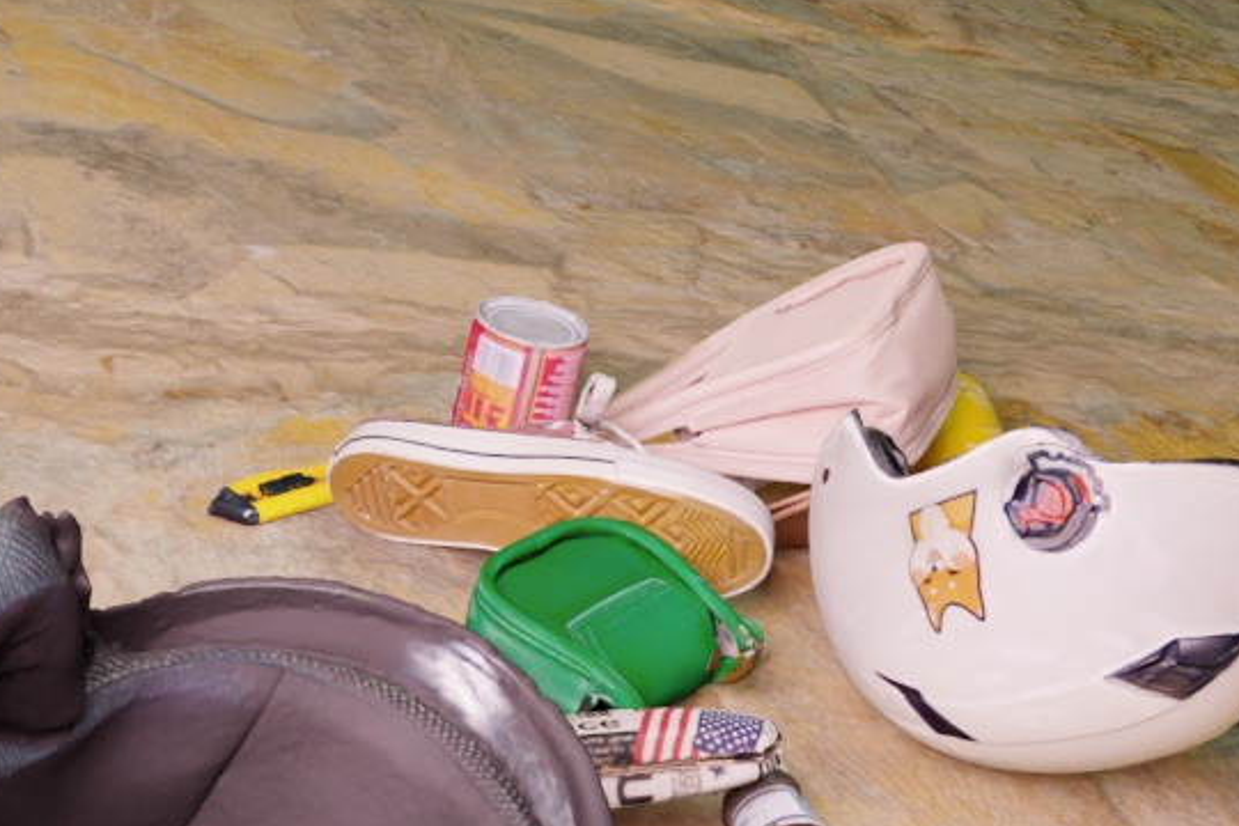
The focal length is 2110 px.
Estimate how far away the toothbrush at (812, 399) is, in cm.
128.8
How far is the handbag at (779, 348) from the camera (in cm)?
122.7
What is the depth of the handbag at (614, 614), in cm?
101.6
